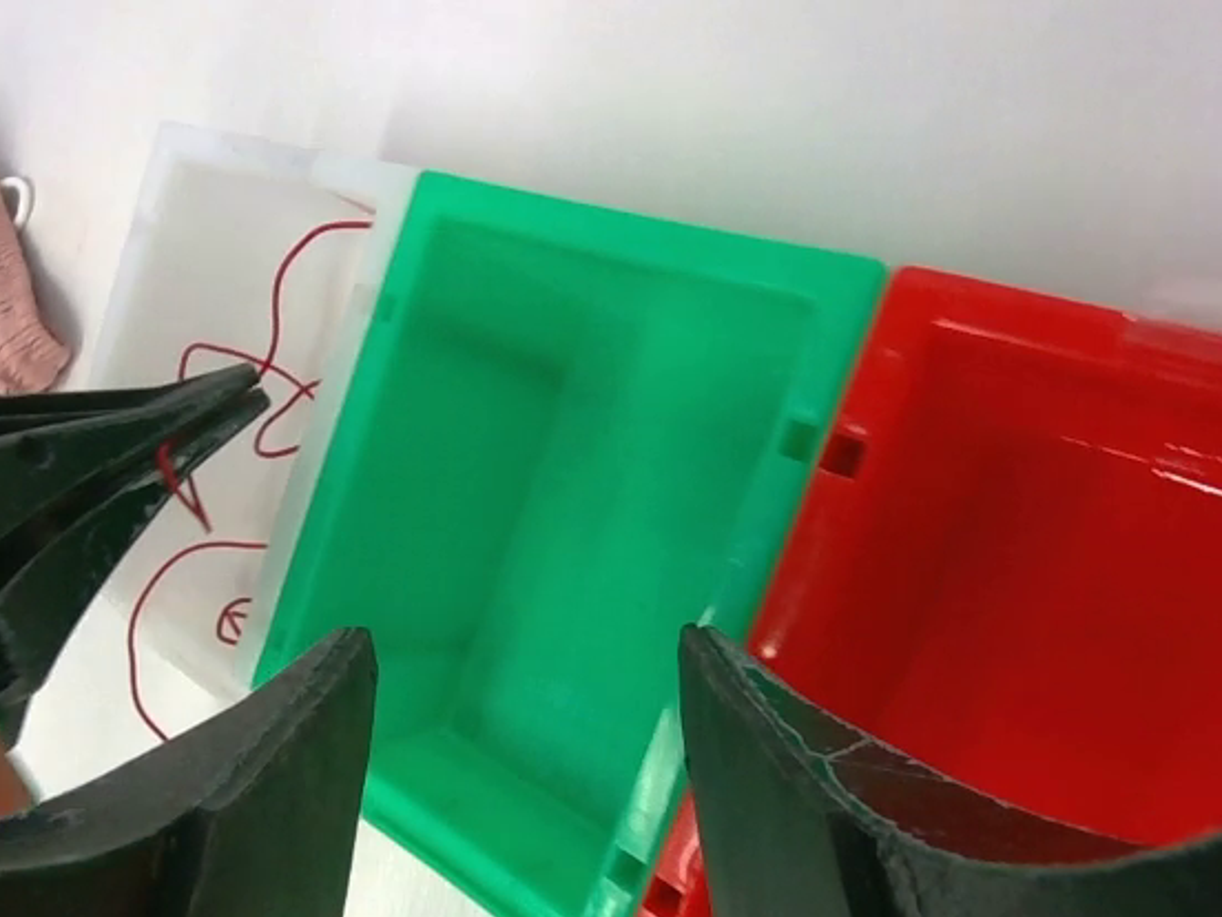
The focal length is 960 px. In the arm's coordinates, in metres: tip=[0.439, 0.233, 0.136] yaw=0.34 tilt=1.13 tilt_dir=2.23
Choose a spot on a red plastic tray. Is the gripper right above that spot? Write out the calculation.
Red plastic tray: at (1119, 596)
Where the gripper would land: (790, 656)
Error right in the picture: about 0.075 m
Error up in the picture: about 0.012 m
Picture right, in the arm's axes = (cos(yaw), sin(yaw)) = (cos(0.34), sin(0.34)) = (0.943, 0.333)
Picture up, in the arm's axes = (-sin(yaw), cos(yaw)) = (-0.333, 0.943)
Move = error right * picture right + error up * picture up = 0.075 * (0.943, 0.333) + 0.012 * (-0.333, 0.943) = (0.067, 0.036) m
New position = tip + move = (0.439, 0.233) + (0.067, 0.036) = (0.506, 0.269) m
Distance to move = sqrt(0.067^2 + 0.036^2) = 0.076 m
Lined up (within 0.02 m)? 0.076 >= 0.02, so no
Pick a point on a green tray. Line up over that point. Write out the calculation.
Green tray: at (609, 353)
Where the gripper would land: (790, 656)
Error right in the picture: about -0.050 m
Error up in the picture: about 0.090 m
Picture right, in the arm's axes = (cos(yaw), sin(yaw)) = (cos(0.34), sin(0.34)) = (0.943, 0.333)
Picture up, in the arm's axes = (-sin(yaw), cos(yaw)) = (-0.333, 0.943)
Move = error right * picture right + error up * picture up = -0.050 * (0.943, 0.333) + 0.090 * (-0.333, 0.943) = (-0.077, 0.068) m
New position = tip + move = (0.439, 0.233) + (-0.077, 0.068) = (0.362, 0.301) m
Distance to move = sqrt((-0.077)^2 + 0.068^2) = 0.103 m
Lined up before moving (within 0.02 m)? 0.103 >= 0.02, so no
